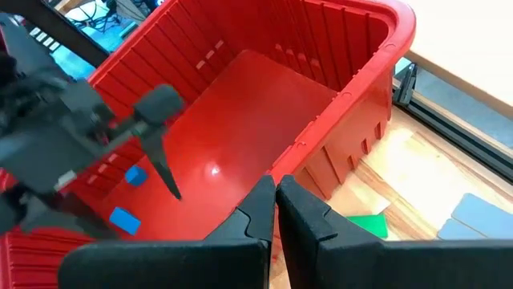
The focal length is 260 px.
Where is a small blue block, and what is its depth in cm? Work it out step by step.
Location: (122, 217)
Edges: (112, 213), (137, 228)
Apparent size = √((137 - 112)² + (228 - 213)²) = 29 px
Actual size ≈ 4.8 cm
Distance from the camera = focal length × actual size / apparent size = 260 × 4.8 / 29 = 43.0 cm
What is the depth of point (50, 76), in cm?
19.5
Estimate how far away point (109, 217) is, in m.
0.43
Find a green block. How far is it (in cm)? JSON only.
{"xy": [373, 221], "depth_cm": 36.8}
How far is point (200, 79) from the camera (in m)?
0.52
